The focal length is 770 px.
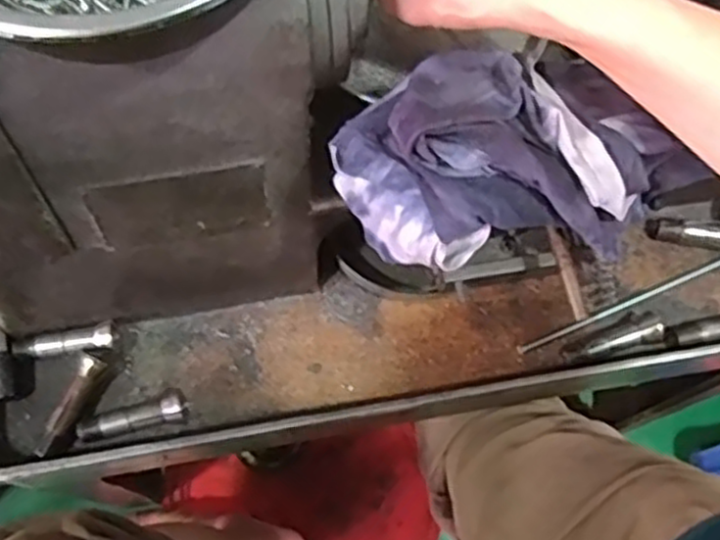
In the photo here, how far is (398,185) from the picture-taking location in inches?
14.98

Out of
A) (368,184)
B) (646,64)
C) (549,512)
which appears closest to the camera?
(646,64)

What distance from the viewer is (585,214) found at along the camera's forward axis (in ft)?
1.217

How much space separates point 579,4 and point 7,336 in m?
0.438

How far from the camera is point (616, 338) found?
56.8 cm

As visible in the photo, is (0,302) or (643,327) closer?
(0,302)

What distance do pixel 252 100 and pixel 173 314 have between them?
0.241m

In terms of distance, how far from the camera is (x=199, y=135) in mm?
392

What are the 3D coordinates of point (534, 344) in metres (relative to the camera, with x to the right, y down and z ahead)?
(0.132, 0.057, 0.578)

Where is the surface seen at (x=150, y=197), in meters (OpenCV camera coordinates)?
(-0.117, -0.040, 0.429)

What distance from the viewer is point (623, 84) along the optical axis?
363 millimetres

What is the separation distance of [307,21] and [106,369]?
1.016ft

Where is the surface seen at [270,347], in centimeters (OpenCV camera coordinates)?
(-6.7, 5.8, 57.0)

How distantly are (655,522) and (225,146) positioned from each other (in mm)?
324

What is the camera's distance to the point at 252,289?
0.568 m

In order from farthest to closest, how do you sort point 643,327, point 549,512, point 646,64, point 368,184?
point 643,327 → point 549,512 → point 368,184 → point 646,64

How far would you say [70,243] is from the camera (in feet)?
1.488

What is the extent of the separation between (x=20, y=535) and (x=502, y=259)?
0.311m

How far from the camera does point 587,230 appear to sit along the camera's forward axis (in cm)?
37.6

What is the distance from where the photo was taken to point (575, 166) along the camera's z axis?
1.177ft

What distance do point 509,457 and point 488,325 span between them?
0.100 meters

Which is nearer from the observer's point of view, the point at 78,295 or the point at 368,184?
the point at 368,184

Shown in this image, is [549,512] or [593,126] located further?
[549,512]
